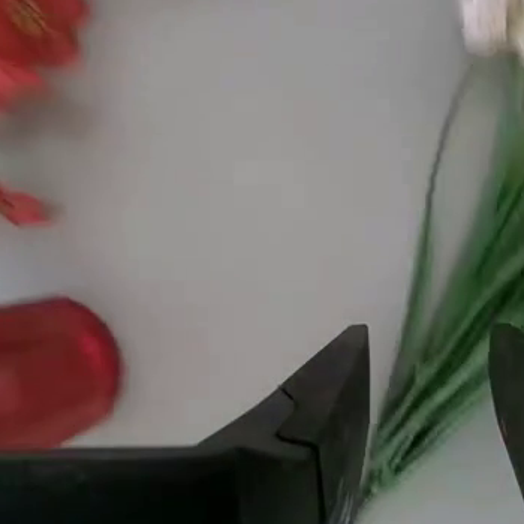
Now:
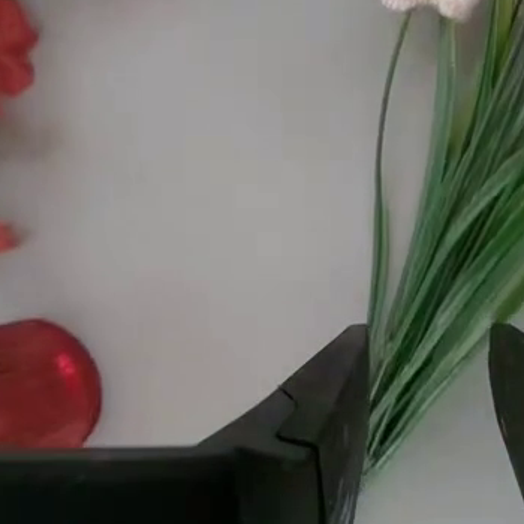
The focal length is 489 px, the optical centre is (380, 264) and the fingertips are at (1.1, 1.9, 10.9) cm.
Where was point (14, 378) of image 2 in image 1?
[34, 355]
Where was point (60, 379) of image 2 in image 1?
[81, 359]
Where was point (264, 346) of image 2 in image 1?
[290, 345]
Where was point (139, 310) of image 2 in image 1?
[167, 298]
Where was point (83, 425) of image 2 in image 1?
[100, 407]
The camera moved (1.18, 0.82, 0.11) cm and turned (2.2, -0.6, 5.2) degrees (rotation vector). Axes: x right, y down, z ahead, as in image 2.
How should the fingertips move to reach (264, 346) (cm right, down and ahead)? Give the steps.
Match in image 1: (290, 345)
Lens distortion: small
Without the rotation = (290, 345) rotated by (-2.2, 0.6, -5.2) degrees = (303, 372)
Disparity in x = 303 - 264 = 39 px
Pixels from centre = 303 - 380 = -77 px
Depth = (focal length × move right - pixels from centre × move ahead) / disparity = (489 × 1.18 - (-77) × 0.11) / 39 = (577.02 - (-8.47)) / 39 = 585.49 / 39 = 15.0 cm
Right of the camera = (x - centre x) × depth / focal length = (264 - 380) × 15.0 / 489 = -3.6 cm
Down from the camera = (y - centre y) × depth / focal length = (346 - 264) × 15.0 / 489 = 2.5 cm
Offset = (right, down, depth) - fingertips = (-3.6, 2.5, 15.0) - (1.1, 1.9, 10.9) = (-4.7, 0.6, 4.1) cm
Would the fingertips close on that exact spot? no
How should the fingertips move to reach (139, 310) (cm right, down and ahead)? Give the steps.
Match in image 1: (167, 298)
Lens distortion: small
Without the rotation = (167, 298) rotated by (-2.2, 0.6, -5.2) degrees = (177, 336)
Disparity in x = 177 - 139 = 38 px
Pixels from centre = 177 - 380 = -203 px
Depth = (focal length × move right - pixels from centre × move ahead) / disparity = (489 × 1.18 - (-203) × 0.11) / 38 = (577.02 - (-22.33)) / 38 = 599.35 / 38 = 15.8 cm
Right of the camera = (x - centre x) × depth / focal length = (139 - 380) × 15.8 / 489 = -7.8 cm
Down from the camera = (y - centre y) × depth / focal length = (310 - 264) × 15.8 / 489 = 1.5 cm
Offset = (right, down, depth) - fingertips = (-7.8, 1.5, 15.8) - (1.1, 1.9, 10.9) = (-8.9, -0.4, 4.9) cm
Would the fingertips close on that exact spot? no
